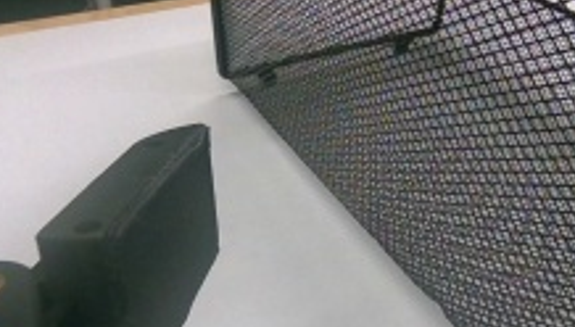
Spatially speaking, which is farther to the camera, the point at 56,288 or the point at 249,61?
the point at 249,61

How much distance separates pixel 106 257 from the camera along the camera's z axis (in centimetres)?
7.5

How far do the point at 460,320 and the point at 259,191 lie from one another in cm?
12.1

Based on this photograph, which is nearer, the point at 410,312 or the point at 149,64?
the point at 410,312

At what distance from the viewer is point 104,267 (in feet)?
0.248

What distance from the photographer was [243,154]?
1.038 feet

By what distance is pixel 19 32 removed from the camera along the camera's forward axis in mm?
464

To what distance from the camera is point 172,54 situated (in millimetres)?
426

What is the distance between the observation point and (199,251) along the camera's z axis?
106 millimetres

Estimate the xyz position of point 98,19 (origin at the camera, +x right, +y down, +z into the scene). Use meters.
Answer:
(-0.148, -0.115, 0.489)

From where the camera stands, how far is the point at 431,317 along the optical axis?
0.218 metres

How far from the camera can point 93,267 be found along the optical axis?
76 millimetres

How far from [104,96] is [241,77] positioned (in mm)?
86

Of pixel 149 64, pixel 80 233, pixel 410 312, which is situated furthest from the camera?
pixel 149 64

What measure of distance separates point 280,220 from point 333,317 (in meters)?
0.063

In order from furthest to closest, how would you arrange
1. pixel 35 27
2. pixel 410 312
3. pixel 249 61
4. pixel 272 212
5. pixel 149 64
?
1. pixel 35 27
2. pixel 149 64
3. pixel 249 61
4. pixel 272 212
5. pixel 410 312

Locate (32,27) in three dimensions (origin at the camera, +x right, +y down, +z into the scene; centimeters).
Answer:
(-19.2, -10.4, 47.5)

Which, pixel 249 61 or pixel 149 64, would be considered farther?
pixel 149 64

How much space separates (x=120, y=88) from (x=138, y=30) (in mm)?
98

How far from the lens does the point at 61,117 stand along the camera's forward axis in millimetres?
355

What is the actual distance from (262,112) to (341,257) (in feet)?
0.414

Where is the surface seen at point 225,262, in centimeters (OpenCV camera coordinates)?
(-2.5, 4.2, 24.9)

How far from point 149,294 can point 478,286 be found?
150mm
